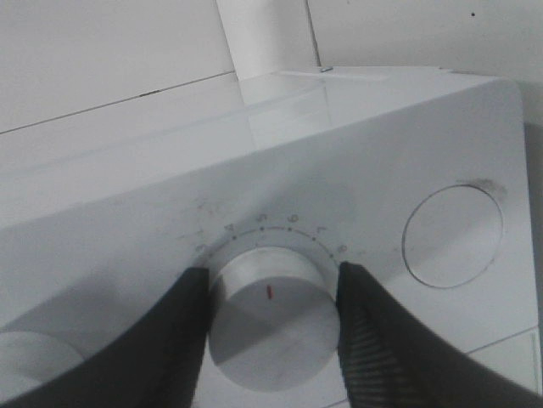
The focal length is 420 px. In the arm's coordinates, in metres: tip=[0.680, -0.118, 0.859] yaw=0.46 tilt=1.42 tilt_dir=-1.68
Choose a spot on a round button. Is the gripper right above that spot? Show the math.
Round button: pixel (451, 237)
Spot straight below the gripper: (271, 297)
Error right in the picture ≈ -0.003 m
Error up in the picture ≈ -0.012 m, after correcting for the viewing angle (in raw pixels, the point is above the landing spot)
Picture right, in the arm's axes = (cos(yaw), sin(yaw)) = (cos(0.46), sin(0.46)) = (0.896, 0.444)
Picture up, in the arm's axes = (-sin(yaw), cos(yaw)) = (-0.444, 0.896)
Move = error right × picture right + error up × picture up = -0.003 × (0.896, 0.444) + (-0.012) × (-0.444, 0.896) = (0.003, -0.012) m
New position = tip + move = (0.680, -0.118) + (0.003, -0.012) = (0.683, -0.130) m
Distance to move = √(0.003² + (-0.012)²) = 0.012 m
Lined up (within 0.02 m)? 0.012 < 0.02, so yes
